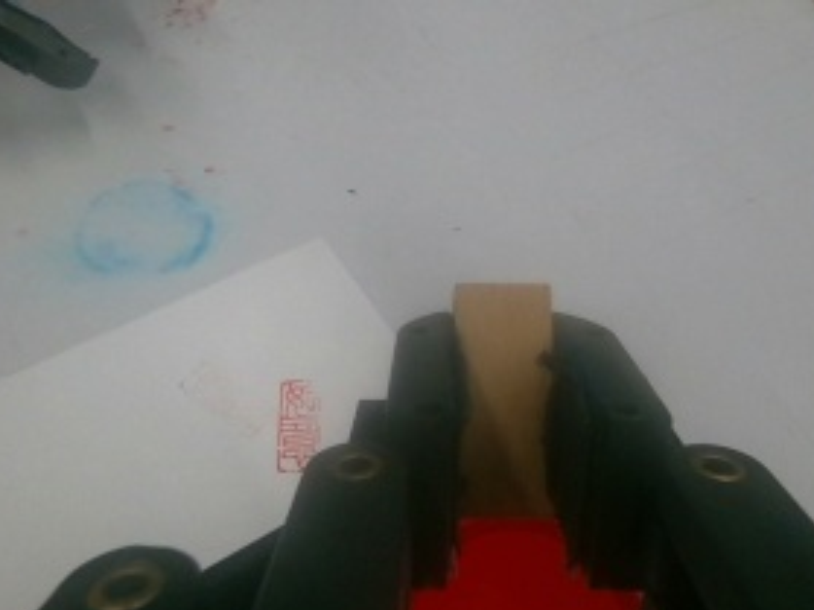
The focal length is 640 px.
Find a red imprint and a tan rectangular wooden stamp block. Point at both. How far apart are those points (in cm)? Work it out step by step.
Red imprint: pixel (299, 427), depth ~ 20.6 cm
Tan rectangular wooden stamp block: pixel (503, 363), depth ~ 9.6 cm
Difference in the image plane ~ 6.1 cm
Depth difference = 20.6 - 9.6 = 11.0 cm
Straight-line distance = sqrt(difference in the image plane**2 + depth difference**2) = sqrt(6.1**2 + 11.0**2) = 12.6 cm
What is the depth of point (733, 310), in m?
0.253
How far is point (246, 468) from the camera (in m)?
0.198
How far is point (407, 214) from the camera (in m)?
0.255
